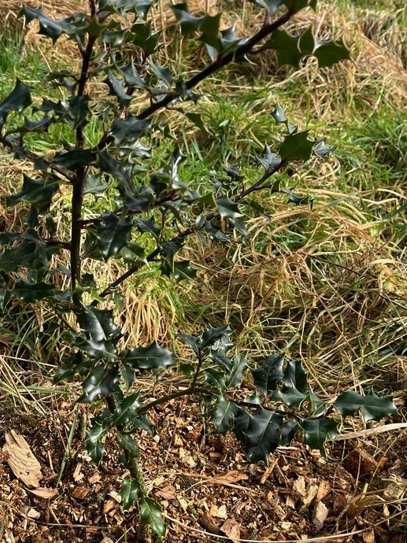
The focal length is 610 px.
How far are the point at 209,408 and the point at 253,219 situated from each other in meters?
1.31

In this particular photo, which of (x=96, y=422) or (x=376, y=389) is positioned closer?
(x=96, y=422)

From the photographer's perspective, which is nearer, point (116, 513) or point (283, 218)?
point (116, 513)

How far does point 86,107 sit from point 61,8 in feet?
10.9

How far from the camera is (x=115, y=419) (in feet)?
3.97

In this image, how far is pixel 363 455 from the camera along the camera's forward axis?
1800mm

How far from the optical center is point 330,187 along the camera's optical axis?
272 cm

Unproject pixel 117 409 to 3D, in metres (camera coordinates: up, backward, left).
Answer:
(-0.28, -1.25, 0.18)

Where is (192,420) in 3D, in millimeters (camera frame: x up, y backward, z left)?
(-453, -1876, 36)

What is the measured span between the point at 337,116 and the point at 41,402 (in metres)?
2.30

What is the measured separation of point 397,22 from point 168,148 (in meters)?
2.58

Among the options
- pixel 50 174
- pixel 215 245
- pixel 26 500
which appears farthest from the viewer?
pixel 215 245

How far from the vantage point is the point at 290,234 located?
8.16 feet

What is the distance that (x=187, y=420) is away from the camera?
1868 mm

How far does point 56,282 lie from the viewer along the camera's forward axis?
6.83 ft

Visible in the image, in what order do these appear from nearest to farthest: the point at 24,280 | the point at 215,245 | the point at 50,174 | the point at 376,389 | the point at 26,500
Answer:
the point at 50,174, the point at 24,280, the point at 26,500, the point at 376,389, the point at 215,245

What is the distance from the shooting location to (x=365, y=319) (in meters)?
2.21

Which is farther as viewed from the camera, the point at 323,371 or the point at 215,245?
the point at 215,245

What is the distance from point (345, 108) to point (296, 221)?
1212mm

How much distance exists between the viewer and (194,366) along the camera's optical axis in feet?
4.23

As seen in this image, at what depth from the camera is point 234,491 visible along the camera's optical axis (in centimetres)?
170

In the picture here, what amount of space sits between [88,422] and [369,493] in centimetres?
80

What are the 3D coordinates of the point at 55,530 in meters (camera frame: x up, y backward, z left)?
(-0.65, -1.54, 0.37)
